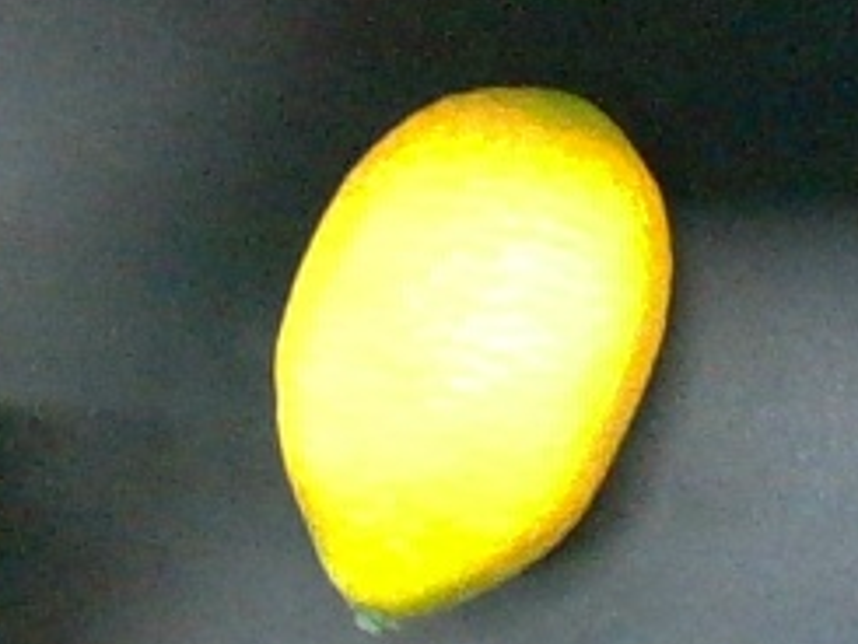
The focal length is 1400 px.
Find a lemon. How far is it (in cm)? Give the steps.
Location: (478, 299)
Edge pixels: (353, 604), (571, 95)
Apparent size = √((571 − 353)² + (604 − 95)²) = 554 px
Actual size ≈ 8.3 cm
Depth = focal length × actual size / apparent size = 1400 × 8.3 / 554 = 21.0 cm
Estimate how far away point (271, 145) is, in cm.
26.7
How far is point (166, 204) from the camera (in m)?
0.27
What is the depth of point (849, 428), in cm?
22.8
